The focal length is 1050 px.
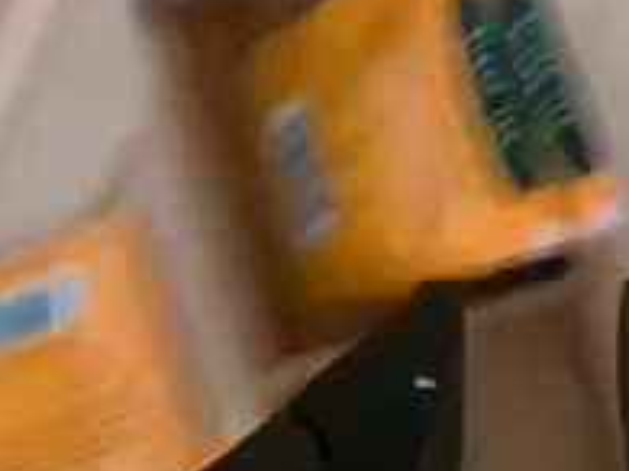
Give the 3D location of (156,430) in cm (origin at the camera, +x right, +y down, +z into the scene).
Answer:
(-3.7, 4.7, 26.3)

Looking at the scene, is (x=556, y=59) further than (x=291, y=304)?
No

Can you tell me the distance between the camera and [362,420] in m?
0.073

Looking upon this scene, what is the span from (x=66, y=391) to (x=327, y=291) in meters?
0.075

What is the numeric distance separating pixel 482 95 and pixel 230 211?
58mm

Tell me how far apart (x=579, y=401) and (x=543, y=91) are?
0.086 meters

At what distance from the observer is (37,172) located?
10.71 inches

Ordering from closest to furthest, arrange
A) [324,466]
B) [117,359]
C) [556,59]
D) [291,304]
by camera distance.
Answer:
[324,466] < [556,59] < [291,304] < [117,359]

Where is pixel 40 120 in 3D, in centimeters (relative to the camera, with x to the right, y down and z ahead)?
(-6.9, -2.9, 27.2)

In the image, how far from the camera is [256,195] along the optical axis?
0.766 feet

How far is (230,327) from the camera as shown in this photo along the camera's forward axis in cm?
26.3

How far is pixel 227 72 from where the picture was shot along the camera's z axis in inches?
9.02

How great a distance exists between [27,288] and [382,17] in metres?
0.117

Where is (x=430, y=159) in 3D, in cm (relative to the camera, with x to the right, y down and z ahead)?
(2.4, -1.5, 21.1)

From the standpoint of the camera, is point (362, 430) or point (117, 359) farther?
point (117, 359)

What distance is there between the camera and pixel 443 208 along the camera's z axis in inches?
8.29

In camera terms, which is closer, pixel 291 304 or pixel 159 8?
pixel 159 8

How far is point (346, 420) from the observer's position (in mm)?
73

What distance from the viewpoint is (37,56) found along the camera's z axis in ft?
0.892

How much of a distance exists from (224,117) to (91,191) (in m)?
0.058

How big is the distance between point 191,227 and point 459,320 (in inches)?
6.87

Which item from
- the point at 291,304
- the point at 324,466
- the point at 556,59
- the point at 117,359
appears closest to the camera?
the point at 324,466

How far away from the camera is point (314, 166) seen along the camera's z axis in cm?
23.1
